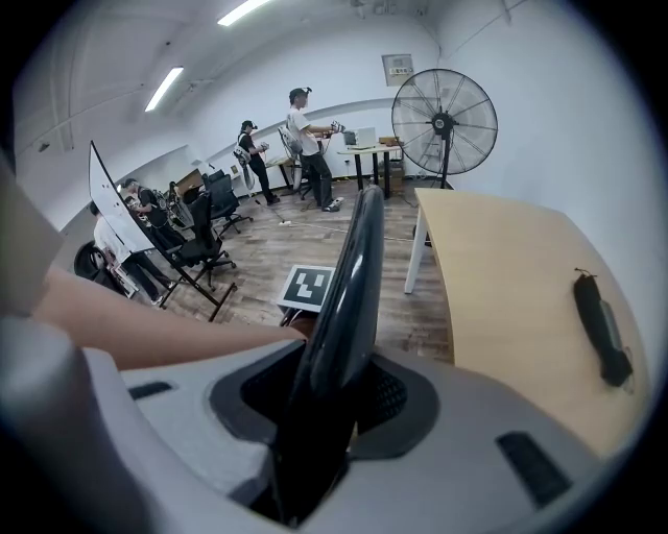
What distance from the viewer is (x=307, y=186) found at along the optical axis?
3.309 meters

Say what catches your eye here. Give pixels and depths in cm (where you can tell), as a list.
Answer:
- chair (225, 198): 250.4 cm
- big fan (444, 121)

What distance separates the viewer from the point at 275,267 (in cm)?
171.5

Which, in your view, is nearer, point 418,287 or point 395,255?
point 418,287

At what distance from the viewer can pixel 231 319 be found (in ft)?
4.400

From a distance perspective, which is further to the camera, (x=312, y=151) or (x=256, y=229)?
(x=256, y=229)

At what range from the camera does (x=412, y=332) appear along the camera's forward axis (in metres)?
0.939

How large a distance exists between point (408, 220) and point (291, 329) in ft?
6.608

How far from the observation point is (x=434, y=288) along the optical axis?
110.4cm

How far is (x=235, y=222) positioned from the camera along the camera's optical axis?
278.3cm

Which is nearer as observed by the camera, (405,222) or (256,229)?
(405,222)

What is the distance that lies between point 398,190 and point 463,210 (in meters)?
2.324

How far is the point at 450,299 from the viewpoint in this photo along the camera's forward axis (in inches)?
11.14

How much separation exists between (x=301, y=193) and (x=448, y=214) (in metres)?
3.129

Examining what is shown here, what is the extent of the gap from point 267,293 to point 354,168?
3058 millimetres

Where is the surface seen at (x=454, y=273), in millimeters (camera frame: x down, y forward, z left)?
(15, 320, -320)

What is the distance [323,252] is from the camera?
1693mm

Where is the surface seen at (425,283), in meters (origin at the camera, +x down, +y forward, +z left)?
(0.128, 1.159, -0.836)
